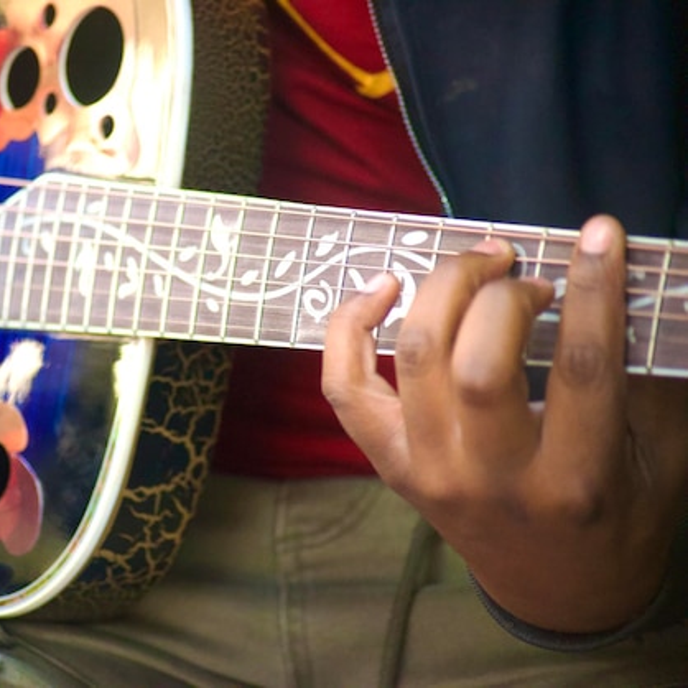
What's the end-to-end length of the fret at (69, 269)? I need it in centimetres.

5.6 cm

